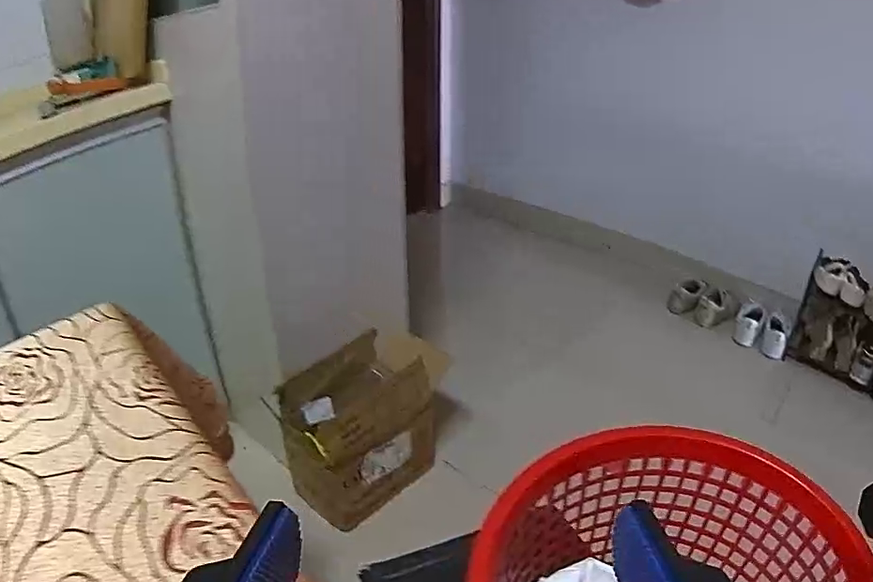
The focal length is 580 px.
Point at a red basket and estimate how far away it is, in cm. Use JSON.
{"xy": [731, 506], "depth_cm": 29.9}
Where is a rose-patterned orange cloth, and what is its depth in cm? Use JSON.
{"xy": [48, 489], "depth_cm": 24.7}
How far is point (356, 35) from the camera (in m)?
0.795
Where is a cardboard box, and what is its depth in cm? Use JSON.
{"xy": [356, 417], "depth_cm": 95.9}
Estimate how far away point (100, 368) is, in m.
0.335
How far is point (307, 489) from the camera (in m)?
1.062
